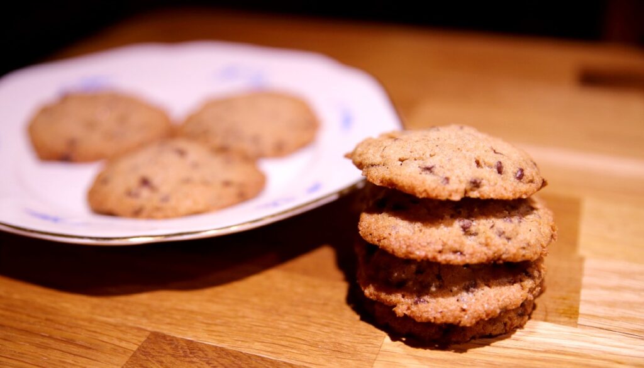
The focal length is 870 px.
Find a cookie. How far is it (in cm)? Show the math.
Location: (448, 163)
Edges: (349, 154), (540, 175)
Size in the image = sqrt((540 - 349)^2 + (175 - 154)^2) = 192 px
True size: about 6.8 cm
Depth = focal length * true size / size in the image = 870 * 6.8 / 192 = 30.8 cm
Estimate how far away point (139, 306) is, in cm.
34.2
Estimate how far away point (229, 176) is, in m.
0.390
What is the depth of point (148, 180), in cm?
38.0
